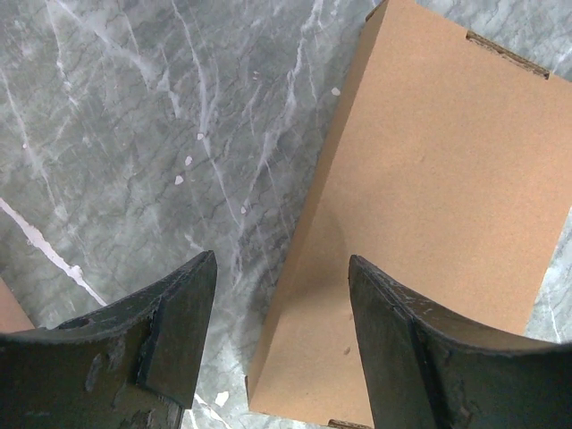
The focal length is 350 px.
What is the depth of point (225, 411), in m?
0.194
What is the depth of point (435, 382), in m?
0.062
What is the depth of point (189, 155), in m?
0.174
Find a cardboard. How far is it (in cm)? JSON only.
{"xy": [443, 179], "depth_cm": 16.5}
